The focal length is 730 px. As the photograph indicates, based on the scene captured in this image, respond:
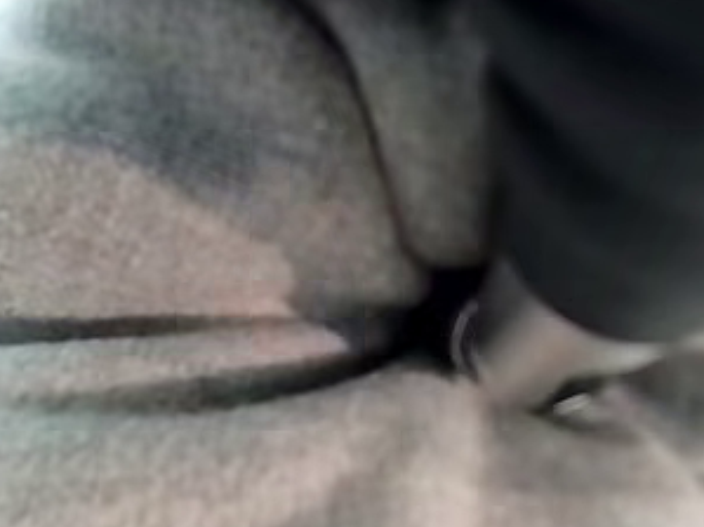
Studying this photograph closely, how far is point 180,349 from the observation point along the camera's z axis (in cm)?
7.8

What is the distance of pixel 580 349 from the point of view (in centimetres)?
8.0

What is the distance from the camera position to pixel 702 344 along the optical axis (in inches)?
3.08

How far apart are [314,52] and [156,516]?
0.050 meters

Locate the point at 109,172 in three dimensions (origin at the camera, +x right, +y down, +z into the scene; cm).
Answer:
(-2.2, -0.8, 7.1)

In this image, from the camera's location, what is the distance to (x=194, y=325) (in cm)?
7.8

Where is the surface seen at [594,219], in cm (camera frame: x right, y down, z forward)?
(2.3, -0.4, 6.8)

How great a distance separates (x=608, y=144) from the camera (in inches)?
2.43

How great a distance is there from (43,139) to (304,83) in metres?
0.025

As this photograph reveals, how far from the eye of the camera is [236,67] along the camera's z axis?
0.246ft

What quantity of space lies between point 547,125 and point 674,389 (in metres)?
0.044

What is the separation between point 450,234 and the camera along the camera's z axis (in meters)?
0.079

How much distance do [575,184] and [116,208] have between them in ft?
0.140

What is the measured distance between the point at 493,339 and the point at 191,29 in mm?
46

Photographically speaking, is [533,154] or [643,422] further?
[643,422]

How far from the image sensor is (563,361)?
0.082 meters

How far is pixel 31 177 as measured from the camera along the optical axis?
2.78 inches

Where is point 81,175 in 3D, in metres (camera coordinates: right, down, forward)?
(-0.025, -0.008, 0.071)

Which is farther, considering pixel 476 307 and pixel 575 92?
pixel 476 307
